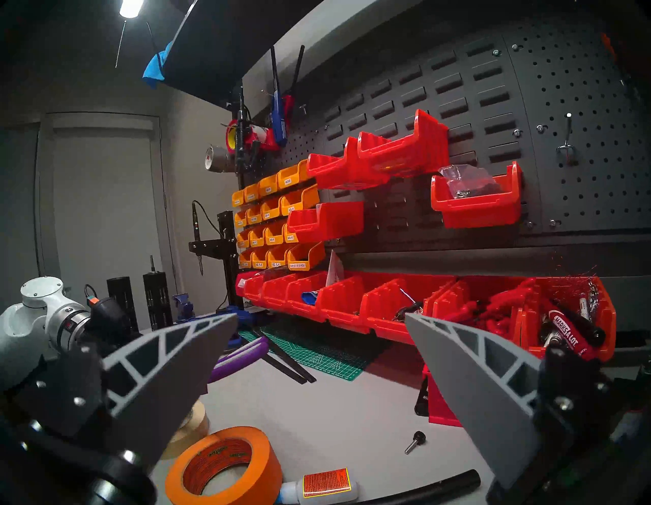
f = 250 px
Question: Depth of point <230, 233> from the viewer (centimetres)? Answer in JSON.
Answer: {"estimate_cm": 81.5}

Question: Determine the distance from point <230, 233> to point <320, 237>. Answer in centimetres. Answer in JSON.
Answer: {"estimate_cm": 43.8}

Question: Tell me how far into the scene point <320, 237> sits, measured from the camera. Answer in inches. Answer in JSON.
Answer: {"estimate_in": 19.7}

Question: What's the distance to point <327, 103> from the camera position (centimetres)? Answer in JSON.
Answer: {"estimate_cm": 62.6}

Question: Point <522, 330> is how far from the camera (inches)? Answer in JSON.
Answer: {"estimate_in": 9.3}

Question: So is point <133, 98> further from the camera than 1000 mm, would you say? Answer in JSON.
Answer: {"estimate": true}

